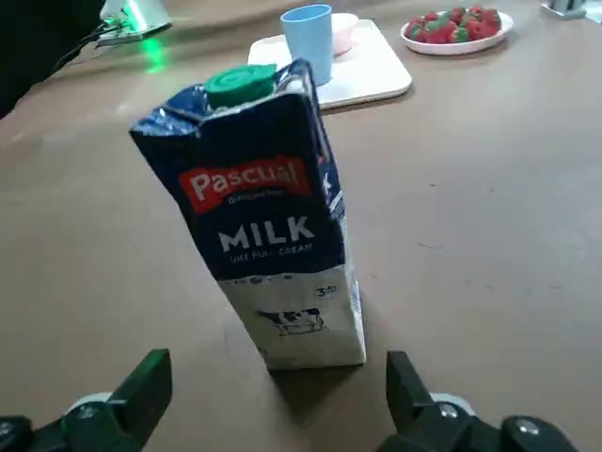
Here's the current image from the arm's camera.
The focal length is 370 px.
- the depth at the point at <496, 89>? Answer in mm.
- The depth is 496 mm.
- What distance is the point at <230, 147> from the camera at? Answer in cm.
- Around 13.6 cm.
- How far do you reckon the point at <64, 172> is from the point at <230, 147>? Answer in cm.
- 52.4 cm or so.
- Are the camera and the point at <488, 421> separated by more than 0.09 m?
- yep
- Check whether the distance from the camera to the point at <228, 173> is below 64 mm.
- nope
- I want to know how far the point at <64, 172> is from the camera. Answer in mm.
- The depth is 540 mm.
